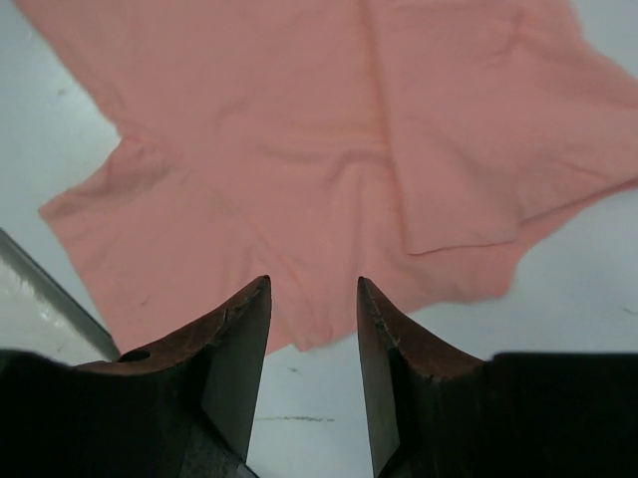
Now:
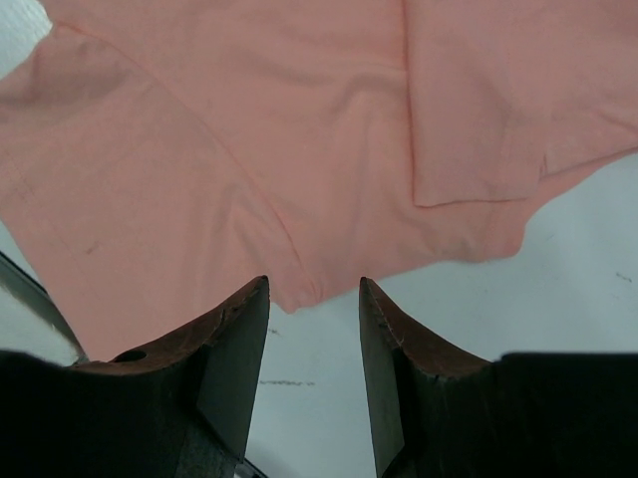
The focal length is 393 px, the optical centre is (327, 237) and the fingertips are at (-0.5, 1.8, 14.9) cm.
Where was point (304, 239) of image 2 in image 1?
[312, 287]
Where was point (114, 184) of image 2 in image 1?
[162, 250]
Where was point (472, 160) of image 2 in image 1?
[452, 211]
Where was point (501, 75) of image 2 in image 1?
[468, 139]
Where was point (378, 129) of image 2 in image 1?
[368, 192]
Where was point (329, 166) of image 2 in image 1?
[329, 225]
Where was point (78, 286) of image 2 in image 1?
[135, 331]
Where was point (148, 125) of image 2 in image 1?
[186, 203]
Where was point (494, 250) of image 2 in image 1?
[486, 290]
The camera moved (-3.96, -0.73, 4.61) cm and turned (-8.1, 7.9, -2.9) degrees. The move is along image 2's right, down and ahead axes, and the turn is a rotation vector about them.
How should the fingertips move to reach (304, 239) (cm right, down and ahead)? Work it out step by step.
Same point in image 1: (312, 287)
Lens distortion: small
Corrected for the turn = (312, 287) rotated by (8.1, -7.9, 2.9) degrees = (256, 229)
Disparity in x = 256 - 304 = -48 px
Pixels from centre = 256 - 327 = -71 px
Depth = (focal length * move right - pixels from centre * move ahead) / disparity = (393 * (-3.96) - (-71) * 4.61) / (-48) = (-1556.28 - (-327.31)) / (-48) = -1228.97 / (-48) = 25.6 cm
Right of the camera = (x - centre x) * depth / focal length = (304 - 327) * 25.6 / 393 = -1.5 cm
Down from the camera = (y - centre y) * depth / focal length = (239 - 237) * 25.6 / 393 = 0.1 cm
From the fingertips = (right, down, depth) - fingertips = (-1.5, 0.1, 25.6) - (-0.5, 1.8, 14.9) = (-1.0, -1.7, 10.7) cm
Between the fingers? no
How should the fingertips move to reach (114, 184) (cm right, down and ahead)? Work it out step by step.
Same point in image 1: (162, 250)
Lens distortion: small
Corrected for the turn = (162, 250) rotated by (8.1, -7.9, 2.9) degrees = (93, 183)
Disparity in x = 93 - 114 = -21 px
Pixels from centre = 93 - 327 = -234 px
Depth = (focal length * move right - pixels from centre * move ahead) / disparity = (393 * (-3.96) - (-234) * 4.61) / (-21) = (-1556.28 - (-1078.74)) / (-21) = -477.54 / (-21) = 22.7 cm
Right of the camera = (x - centre x) * depth / focal length = (114 - 327) * 22.7 / 393 = -12.3 cm
Down from the camera = (y - centre y) * depth / focal length = (184 - 237) * 22.7 / 393 = -3.1 cm
From the fingertips = (right, down, depth) - fingertips = (-12.3, -3.1, 22.7) - (-0.5, 1.8, 14.9) = (-11.8, -4.9, 7.8) cm
Between the fingers? no
